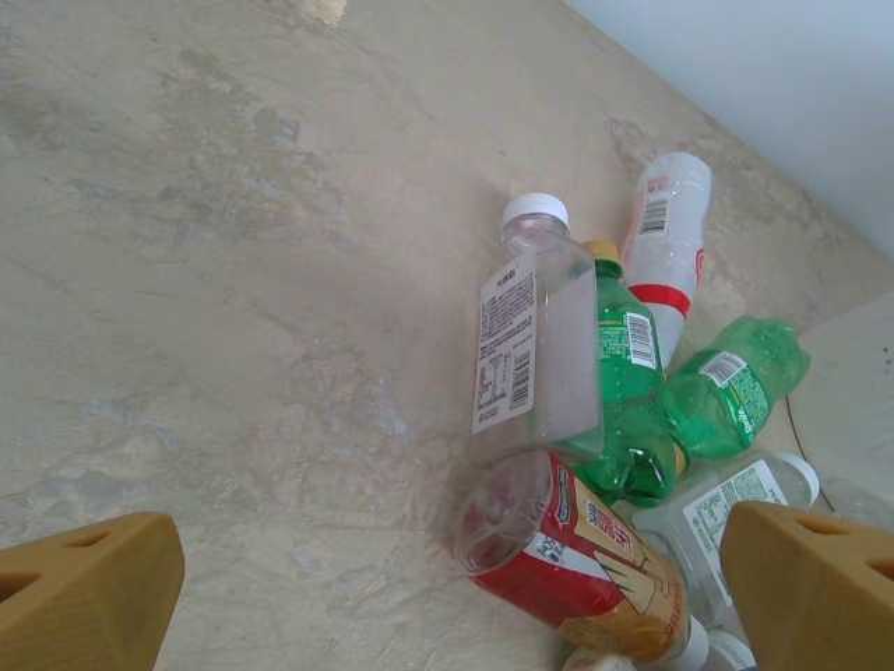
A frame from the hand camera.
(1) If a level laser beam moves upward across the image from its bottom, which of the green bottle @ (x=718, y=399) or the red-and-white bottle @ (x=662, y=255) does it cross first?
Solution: the green bottle
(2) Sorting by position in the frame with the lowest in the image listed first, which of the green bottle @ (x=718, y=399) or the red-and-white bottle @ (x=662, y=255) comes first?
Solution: the green bottle
